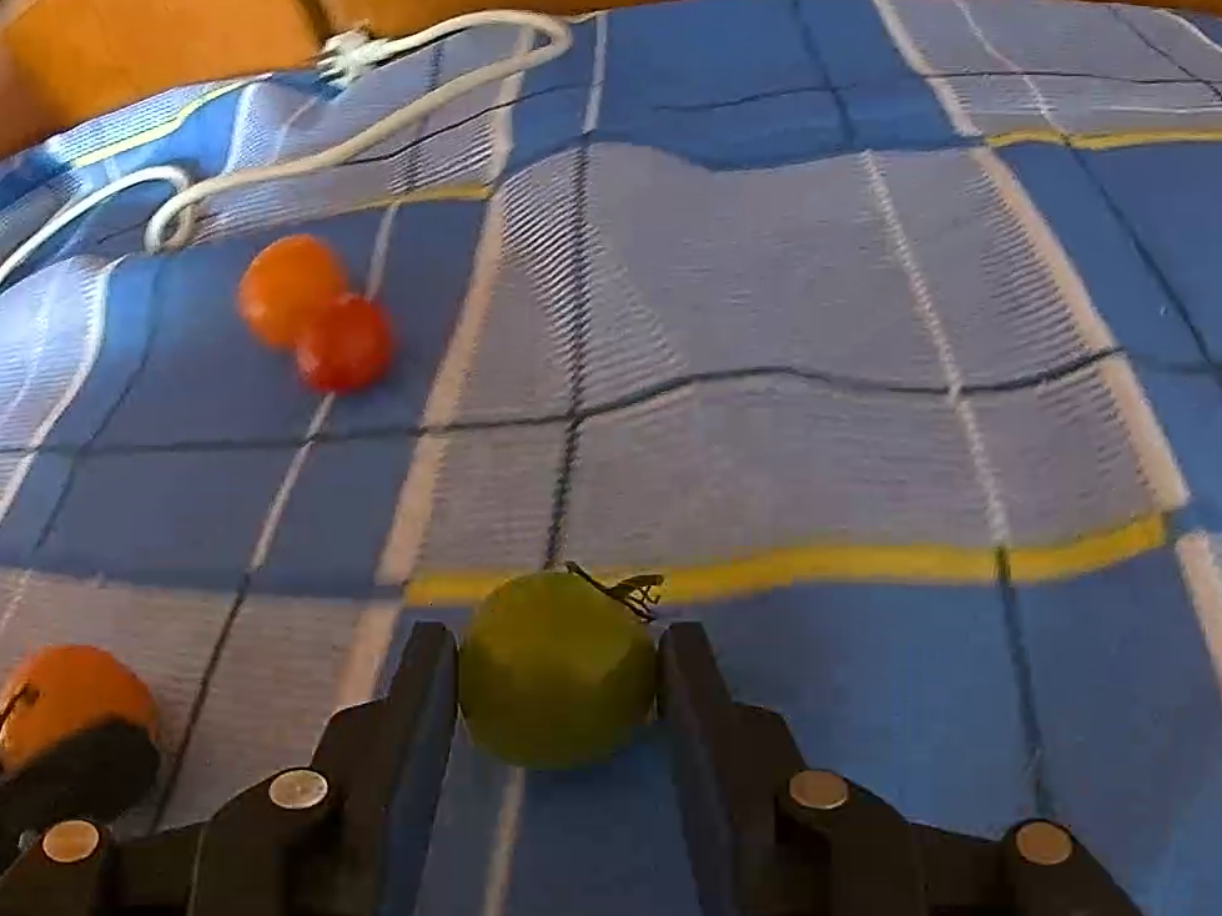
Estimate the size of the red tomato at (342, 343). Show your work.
Real span ~ 2.6 cm
Edges: (338, 297), (348, 390)
Apparent span = sqrt((348 - 338)**2 + (390 - 297)**2) = 94 px
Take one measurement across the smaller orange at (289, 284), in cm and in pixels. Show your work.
Real span ~ 3.5 cm
Edges: (248, 327), (328, 245)
Apparent span = sqrt((328 - 248)**2 + (327 - 245)**2) = 115 px
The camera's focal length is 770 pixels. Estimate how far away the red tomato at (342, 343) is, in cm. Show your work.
Distance from the camera = focal length * real span / apparent span = 770 * 2.6 / 94 = 21.3 cm
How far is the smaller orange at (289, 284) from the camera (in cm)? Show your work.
Distance from the camera = focal length * real span / apparent span = 770 * 3.5 / 115 = 23.4 cm
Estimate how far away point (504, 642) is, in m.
0.12
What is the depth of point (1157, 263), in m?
0.16
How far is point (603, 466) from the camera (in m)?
0.17
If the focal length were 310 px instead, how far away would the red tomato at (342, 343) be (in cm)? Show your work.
Distance from the camera = focal length * real span / apparent span = 310 * 2.6 / 94 = 8.6 cm
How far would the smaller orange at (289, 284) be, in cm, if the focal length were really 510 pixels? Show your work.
Distance from the camera = focal length * real span / apparent span = 510 * 3.5 / 115 = 15.5 cm
